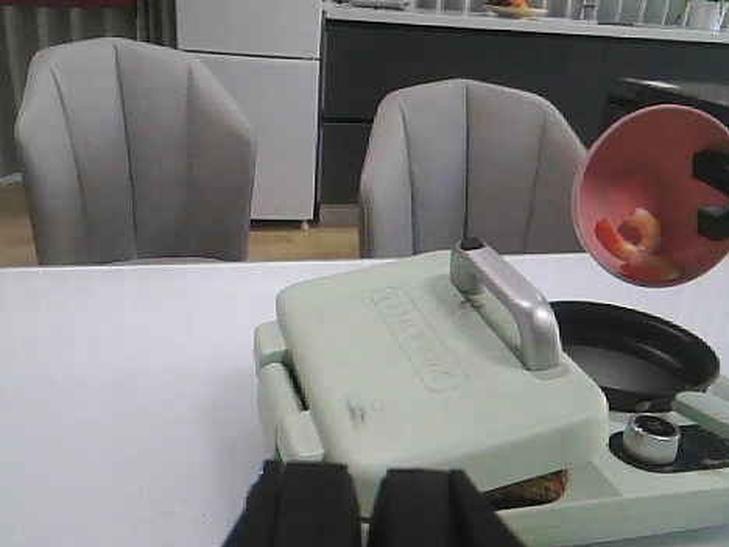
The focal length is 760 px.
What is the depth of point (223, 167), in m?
1.678
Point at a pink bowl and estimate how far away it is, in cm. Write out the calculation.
Position in the image: (639, 167)
Endpoints: (649, 286), (662, 105)
Apparent span = sqrt((662 - 649)**2 + (286 - 105)**2) = 181 px
Actual span ~ 13.0 cm
Distance from the camera = focal length * actual span / apparent span = 760 * 13.0 / 181 = 54.6 cm
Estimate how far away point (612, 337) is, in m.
0.675
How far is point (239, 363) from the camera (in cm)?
70.0
